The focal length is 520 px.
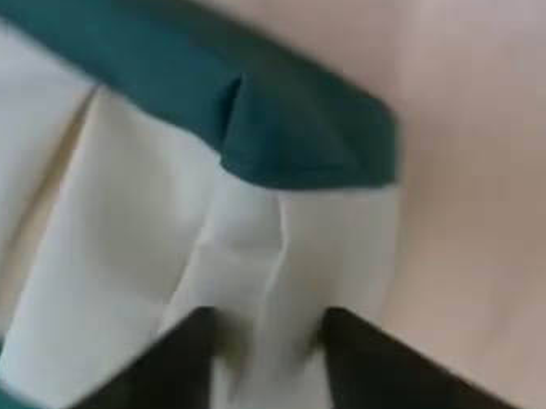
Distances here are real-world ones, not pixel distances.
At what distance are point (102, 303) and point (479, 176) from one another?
12.0 centimetres

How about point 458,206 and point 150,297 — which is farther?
point 458,206

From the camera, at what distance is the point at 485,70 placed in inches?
6.45

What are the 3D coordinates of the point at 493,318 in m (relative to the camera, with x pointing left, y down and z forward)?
(-0.072, 0.037, 0.176)

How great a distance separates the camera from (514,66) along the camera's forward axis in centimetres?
16.1

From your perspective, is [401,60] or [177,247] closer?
[177,247]

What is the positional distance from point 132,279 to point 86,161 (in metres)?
0.03

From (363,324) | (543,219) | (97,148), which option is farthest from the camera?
(543,219)

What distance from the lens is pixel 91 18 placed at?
108 millimetres

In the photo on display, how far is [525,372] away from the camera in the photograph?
17.7 cm

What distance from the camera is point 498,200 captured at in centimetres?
16.9

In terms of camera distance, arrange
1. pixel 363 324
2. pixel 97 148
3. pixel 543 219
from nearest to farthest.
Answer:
1. pixel 363 324
2. pixel 97 148
3. pixel 543 219

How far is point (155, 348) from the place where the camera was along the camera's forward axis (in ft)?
0.26

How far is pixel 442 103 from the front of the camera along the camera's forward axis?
0.17m

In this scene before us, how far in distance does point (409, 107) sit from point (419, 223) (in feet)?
0.12

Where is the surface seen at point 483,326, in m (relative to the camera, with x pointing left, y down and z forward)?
(-0.069, 0.041, 0.178)

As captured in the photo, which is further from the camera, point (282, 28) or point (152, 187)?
point (282, 28)

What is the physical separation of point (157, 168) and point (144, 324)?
0.04 metres

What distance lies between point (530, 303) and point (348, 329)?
105mm

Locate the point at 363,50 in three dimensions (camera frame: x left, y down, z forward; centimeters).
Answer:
(-2.8, -4.9, 17.2)

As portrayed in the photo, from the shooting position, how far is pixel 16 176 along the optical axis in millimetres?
127

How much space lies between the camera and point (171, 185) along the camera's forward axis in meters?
0.12

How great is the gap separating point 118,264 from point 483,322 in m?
0.12
